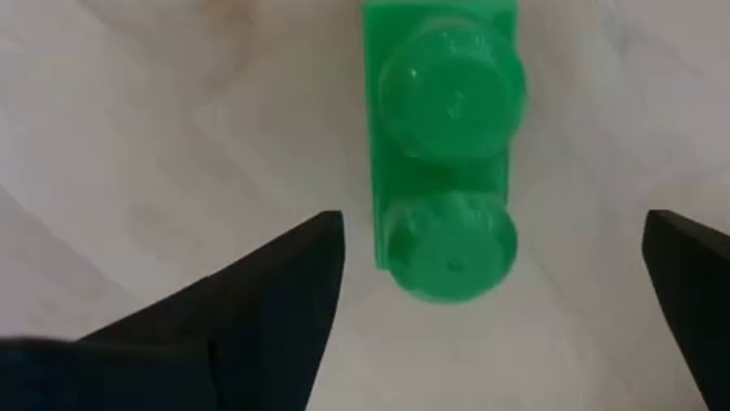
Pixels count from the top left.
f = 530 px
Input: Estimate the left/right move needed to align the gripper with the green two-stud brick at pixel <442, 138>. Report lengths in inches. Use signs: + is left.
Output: +0.4
